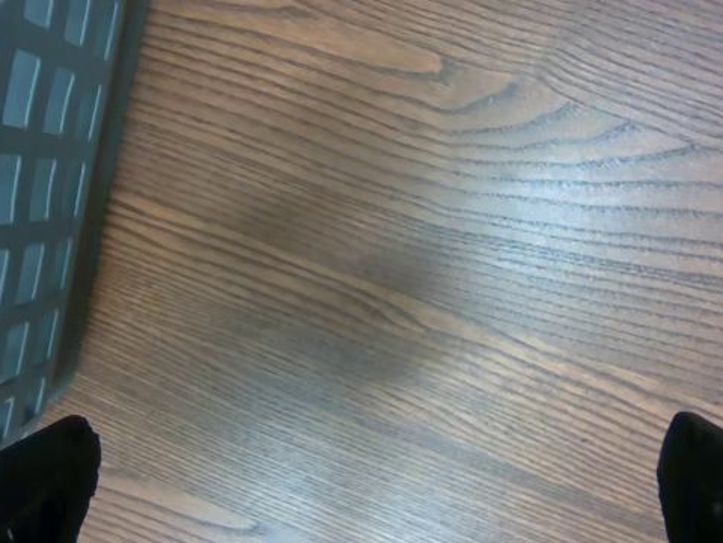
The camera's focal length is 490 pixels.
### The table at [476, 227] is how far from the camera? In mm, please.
258mm

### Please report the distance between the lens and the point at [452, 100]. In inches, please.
9.9in

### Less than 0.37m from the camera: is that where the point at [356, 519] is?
yes

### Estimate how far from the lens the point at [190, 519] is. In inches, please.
11.6in

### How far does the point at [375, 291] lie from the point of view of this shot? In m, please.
0.267m

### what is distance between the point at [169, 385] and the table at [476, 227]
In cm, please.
19.6cm

